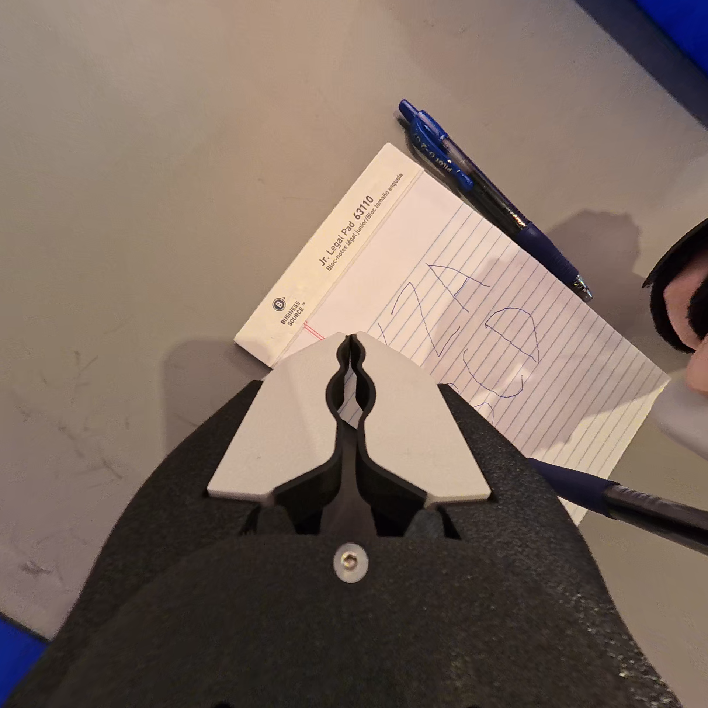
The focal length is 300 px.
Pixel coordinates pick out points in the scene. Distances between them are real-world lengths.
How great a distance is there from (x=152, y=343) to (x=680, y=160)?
0.310 meters

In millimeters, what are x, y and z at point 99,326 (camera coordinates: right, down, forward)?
(-116, -13, 135)

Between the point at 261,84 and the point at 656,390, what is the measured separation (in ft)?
0.880

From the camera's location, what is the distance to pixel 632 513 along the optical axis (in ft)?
0.270

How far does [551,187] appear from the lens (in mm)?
165

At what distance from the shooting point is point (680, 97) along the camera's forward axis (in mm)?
176

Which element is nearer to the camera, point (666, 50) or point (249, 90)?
point (249, 90)

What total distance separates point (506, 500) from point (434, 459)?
0.054ft

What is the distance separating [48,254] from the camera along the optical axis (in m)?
0.133

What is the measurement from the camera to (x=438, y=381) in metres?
0.154

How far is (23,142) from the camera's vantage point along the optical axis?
133mm

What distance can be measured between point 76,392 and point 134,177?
0.337 feet

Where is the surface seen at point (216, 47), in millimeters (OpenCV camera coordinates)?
(-67, -149, 145)

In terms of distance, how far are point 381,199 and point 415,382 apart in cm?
10.5

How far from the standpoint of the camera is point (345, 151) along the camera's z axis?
0.152 m

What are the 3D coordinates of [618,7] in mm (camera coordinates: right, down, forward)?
(154, -202, 173)

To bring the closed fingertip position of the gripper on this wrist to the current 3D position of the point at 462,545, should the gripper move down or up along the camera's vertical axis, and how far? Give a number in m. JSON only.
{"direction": "down", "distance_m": 0.041}

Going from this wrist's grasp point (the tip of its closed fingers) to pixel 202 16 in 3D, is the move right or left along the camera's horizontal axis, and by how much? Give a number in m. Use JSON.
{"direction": "left", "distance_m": 0.072}

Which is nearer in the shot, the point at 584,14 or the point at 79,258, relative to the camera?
the point at 79,258

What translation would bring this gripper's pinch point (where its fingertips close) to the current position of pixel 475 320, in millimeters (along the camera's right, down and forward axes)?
(65, -10, 13)

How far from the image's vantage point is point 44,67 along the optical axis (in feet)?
0.443

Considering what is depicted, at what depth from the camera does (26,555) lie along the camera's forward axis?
0.129 meters

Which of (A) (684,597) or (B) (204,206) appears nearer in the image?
(B) (204,206)

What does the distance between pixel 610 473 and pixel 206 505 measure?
205 millimetres

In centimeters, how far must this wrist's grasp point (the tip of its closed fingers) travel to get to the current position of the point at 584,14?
23.0
